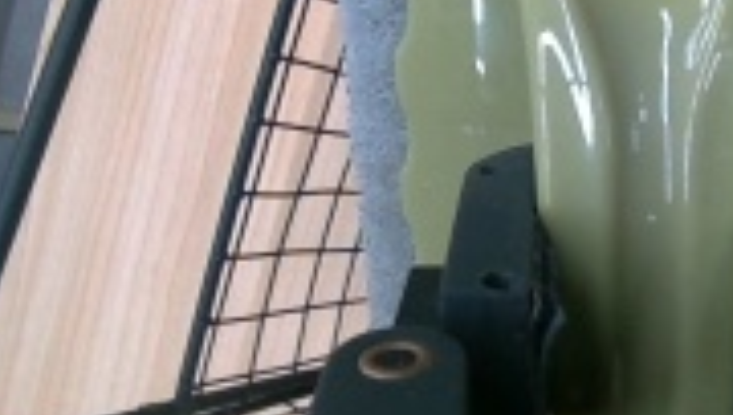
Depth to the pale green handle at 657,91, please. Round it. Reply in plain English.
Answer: 8 centimeters from the camera.
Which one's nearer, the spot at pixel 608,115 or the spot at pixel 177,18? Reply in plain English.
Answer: The spot at pixel 608,115, it seems.
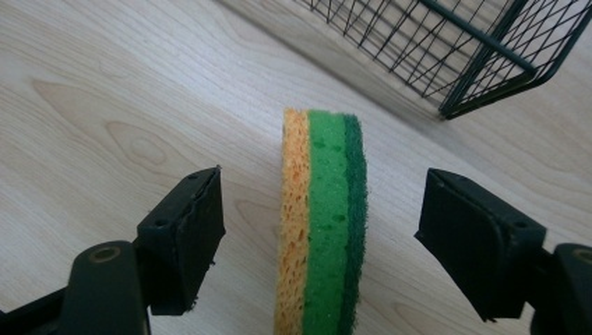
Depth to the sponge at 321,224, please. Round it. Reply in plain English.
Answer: 9 centimeters from the camera.
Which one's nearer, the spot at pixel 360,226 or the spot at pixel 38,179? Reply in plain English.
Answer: The spot at pixel 360,226, it seems.
